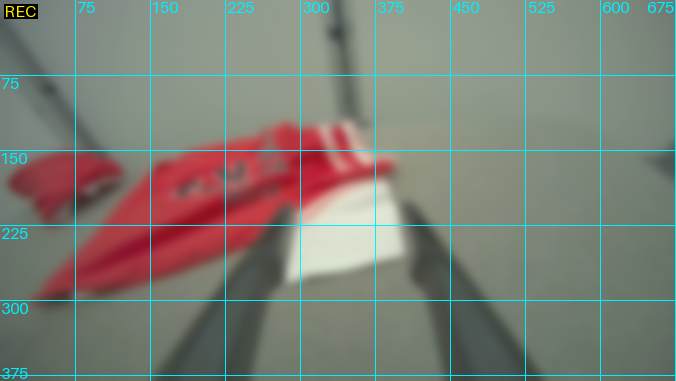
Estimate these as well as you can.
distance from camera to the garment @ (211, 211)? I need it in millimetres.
The camera is 316 millimetres from the garment @ (211, 211).
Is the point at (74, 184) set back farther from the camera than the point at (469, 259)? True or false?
true
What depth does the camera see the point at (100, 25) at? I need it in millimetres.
733 millimetres or so.
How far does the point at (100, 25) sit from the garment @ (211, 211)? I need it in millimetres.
Looks like 868 millimetres.
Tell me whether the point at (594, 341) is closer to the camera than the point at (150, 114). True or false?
true
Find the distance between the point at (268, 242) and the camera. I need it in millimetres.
87 millimetres.
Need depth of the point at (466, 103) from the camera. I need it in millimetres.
Looks like 780 millimetres.
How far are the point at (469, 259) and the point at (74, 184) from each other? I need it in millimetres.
Looks like 547 millimetres.
